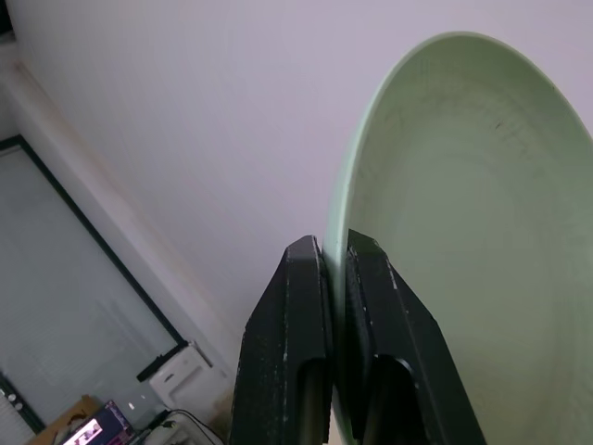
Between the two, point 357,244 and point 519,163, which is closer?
point 357,244

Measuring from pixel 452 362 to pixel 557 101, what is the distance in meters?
0.16

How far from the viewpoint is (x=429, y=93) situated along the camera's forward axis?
0.438 feet

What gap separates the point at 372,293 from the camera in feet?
0.23

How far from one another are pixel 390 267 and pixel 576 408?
0.470 ft

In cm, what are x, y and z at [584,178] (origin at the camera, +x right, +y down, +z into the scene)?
(14.1, -2.1, 17.1)

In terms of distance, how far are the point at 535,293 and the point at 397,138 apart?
10.3 cm

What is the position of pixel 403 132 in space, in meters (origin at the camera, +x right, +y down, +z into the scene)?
(0.041, -0.033, 0.130)

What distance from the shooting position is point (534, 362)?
0.16 metres

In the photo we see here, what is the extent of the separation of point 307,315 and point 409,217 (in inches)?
3.15

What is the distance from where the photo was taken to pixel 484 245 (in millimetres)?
153

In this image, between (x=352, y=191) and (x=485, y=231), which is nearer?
(x=352, y=191)

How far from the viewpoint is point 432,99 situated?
0.446 feet

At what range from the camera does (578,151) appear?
170mm

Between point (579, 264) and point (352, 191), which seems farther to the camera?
point (579, 264)

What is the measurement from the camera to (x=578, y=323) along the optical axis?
0.543 ft

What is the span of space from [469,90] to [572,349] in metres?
0.12

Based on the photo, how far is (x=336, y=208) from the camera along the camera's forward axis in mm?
81

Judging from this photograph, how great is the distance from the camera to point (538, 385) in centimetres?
15.3

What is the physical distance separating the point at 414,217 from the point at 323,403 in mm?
88

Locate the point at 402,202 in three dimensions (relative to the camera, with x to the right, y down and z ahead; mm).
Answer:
(40, -7, 131)
